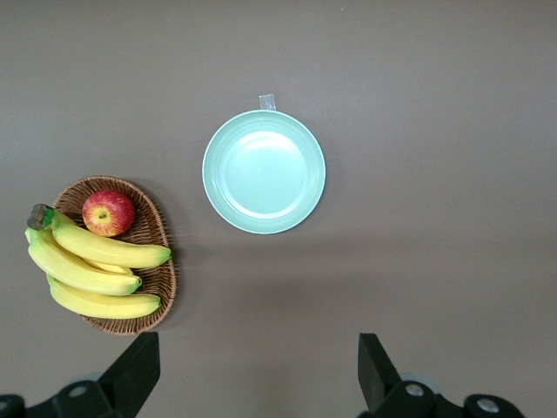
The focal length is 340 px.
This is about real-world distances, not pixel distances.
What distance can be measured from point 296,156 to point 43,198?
0.46m

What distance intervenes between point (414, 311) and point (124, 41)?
2.180ft

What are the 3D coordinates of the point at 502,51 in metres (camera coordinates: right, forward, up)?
(0.339, 0.512, 0.247)

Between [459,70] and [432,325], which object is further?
[432,325]

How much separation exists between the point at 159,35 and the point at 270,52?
7.25 inches

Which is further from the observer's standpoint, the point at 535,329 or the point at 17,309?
the point at 17,309

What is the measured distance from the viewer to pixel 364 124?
1.776 feet

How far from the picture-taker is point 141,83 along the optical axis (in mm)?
558

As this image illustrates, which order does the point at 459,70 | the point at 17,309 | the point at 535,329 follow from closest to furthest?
the point at 459,70
the point at 535,329
the point at 17,309

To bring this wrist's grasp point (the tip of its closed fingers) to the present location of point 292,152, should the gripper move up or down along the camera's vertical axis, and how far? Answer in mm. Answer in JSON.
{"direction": "up", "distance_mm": 160}

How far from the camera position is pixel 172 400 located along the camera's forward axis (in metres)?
0.63

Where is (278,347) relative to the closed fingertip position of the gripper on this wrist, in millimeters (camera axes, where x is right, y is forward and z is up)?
(6, 437, -179)

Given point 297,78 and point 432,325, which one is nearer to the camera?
point 297,78

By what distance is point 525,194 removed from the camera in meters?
0.54

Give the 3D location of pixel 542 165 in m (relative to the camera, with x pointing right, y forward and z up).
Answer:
(0.415, 0.530, 0.076)

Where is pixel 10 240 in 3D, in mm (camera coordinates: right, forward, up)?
(-495, 612, -51)

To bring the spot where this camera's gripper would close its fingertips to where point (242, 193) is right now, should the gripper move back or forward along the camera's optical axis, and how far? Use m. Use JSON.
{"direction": "forward", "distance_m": 0.397}

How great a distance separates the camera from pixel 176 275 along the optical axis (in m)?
0.60

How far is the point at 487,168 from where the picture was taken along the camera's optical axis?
1.760 ft

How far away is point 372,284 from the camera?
1.881ft

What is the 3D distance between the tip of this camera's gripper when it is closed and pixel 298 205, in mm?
397

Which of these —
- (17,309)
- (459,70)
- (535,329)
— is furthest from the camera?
(17,309)

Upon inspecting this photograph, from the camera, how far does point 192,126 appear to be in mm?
561

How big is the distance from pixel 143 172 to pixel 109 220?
100 millimetres

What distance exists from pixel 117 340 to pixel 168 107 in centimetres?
43.2

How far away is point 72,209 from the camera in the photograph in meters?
0.57

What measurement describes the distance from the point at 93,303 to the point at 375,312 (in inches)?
18.47
